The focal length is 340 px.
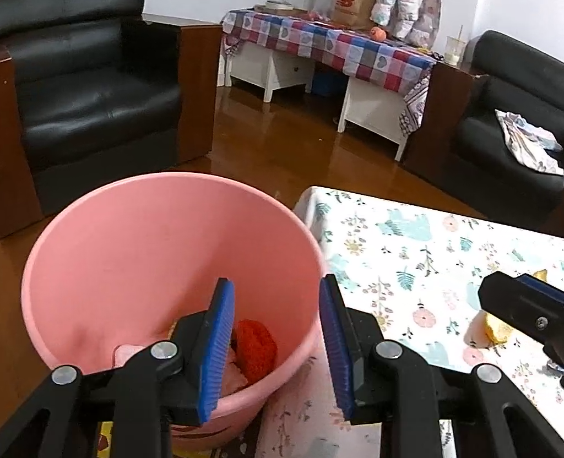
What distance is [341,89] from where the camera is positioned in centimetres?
210.5

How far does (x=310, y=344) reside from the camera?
19.5cm

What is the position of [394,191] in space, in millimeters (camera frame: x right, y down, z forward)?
(478, -155, 1386)

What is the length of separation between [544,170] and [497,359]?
3.972 feet

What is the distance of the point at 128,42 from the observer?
3.668ft

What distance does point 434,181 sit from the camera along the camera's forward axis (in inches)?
57.06

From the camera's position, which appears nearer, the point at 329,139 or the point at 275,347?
the point at 275,347

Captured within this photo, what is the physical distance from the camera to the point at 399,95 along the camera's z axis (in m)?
1.432

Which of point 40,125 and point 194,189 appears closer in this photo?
point 194,189

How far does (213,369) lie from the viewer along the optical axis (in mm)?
83

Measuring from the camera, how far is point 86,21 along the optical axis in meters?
1.029

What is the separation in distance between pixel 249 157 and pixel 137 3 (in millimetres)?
892

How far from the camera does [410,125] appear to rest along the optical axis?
4.561ft

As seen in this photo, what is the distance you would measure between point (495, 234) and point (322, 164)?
1.151m

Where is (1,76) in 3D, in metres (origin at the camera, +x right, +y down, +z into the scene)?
(-0.705, -0.360, 0.565)

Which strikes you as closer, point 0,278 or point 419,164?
point 0,278

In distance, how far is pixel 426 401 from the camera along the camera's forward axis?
0.203 feet

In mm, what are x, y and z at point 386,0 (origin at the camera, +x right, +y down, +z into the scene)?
(553, -1162, 1398)

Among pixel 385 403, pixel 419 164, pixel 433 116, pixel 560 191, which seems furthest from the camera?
pixel 419 164

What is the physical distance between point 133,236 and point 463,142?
1.348 meters

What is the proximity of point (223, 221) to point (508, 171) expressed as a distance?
1.274 metres

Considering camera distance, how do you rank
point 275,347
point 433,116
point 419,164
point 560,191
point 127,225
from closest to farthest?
point 127,225
point 275,347
point 560,191
point 433,116
point 419,164

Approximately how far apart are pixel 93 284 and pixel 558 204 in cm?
150.9
